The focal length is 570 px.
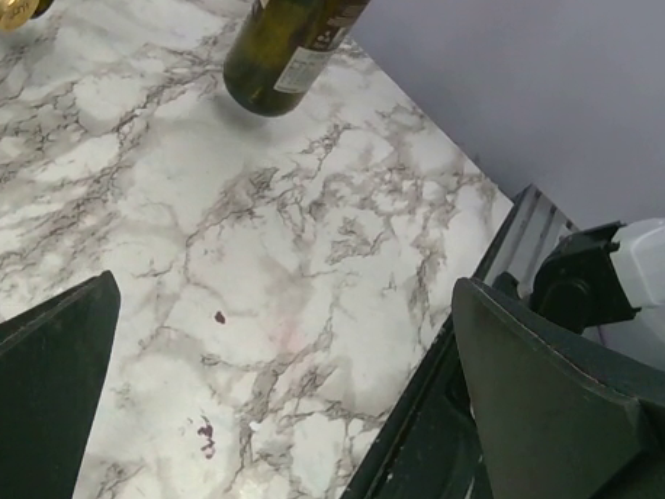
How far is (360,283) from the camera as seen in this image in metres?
0.50

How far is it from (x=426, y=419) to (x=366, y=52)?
0.53m

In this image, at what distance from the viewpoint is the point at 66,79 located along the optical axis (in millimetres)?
429

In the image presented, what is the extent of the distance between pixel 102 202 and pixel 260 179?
5.77 inches

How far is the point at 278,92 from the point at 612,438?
16.33 inches

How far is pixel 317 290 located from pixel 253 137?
0.524 ft

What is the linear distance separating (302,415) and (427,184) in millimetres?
340

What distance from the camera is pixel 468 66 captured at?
0.73 meters

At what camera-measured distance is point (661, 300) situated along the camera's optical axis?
42.4 centimetres

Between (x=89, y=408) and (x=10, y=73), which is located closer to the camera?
(x=89, y=408)

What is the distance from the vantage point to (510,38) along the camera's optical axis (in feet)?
2.27

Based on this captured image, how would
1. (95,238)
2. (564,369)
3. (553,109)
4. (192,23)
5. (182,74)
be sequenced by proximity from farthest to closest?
(553,109)
(192,23)
(182,74)
(95,238)
(564,369)

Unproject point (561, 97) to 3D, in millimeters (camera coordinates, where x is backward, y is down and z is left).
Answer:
(-703, -188, -283)

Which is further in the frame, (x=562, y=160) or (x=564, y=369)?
(x=562, y=160)

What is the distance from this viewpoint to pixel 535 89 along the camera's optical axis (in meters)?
0.71

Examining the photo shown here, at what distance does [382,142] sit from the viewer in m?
0.64

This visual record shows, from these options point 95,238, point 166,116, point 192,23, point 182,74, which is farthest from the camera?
point 192,23

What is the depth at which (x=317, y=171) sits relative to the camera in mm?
545

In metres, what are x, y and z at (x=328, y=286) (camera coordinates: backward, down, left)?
(-0.474, 0.030, 0.003)

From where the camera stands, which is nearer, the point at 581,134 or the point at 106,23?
the point at 106,23

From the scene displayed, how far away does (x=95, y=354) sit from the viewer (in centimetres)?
13.3

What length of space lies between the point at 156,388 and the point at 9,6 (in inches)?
8.76

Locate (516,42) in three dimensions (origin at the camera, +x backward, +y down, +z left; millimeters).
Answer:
(-693, -255, -226)
